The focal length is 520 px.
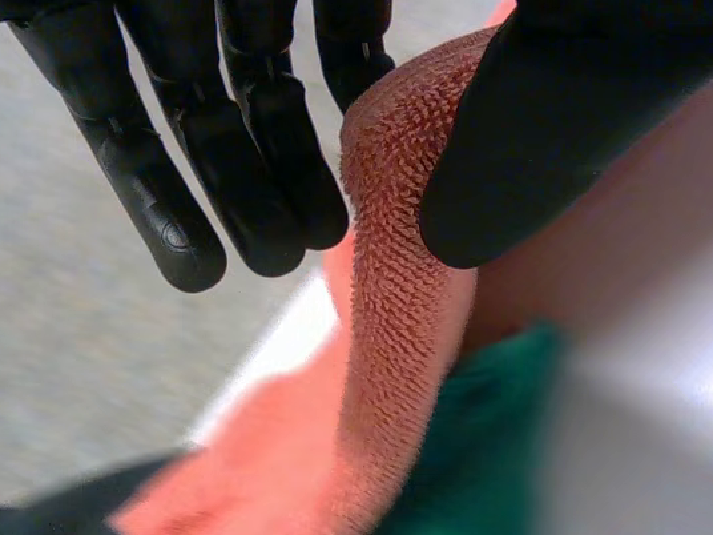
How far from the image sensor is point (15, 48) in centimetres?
54.1

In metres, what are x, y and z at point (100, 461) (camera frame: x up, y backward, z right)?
(-0.227, -0.590, -0.300)

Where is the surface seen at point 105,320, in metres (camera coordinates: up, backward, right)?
(-0.060, -0.584, -0.288)

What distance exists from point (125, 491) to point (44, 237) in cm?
33.5

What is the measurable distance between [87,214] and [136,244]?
0.06 metres

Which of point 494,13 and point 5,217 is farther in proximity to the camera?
point 494,13

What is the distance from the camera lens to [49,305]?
56.3cm

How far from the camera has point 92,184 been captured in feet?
1.88

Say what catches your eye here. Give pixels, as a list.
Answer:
- green cloth [464, 490]

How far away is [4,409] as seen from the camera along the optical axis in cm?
55.3

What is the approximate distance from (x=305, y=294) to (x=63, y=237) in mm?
280

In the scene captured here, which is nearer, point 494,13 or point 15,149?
point 15,149

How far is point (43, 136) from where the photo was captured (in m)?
0.55

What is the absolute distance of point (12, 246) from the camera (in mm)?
548

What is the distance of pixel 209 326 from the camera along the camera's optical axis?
62.6cm

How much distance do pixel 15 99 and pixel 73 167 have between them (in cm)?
8.9

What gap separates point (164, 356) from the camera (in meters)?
0.61
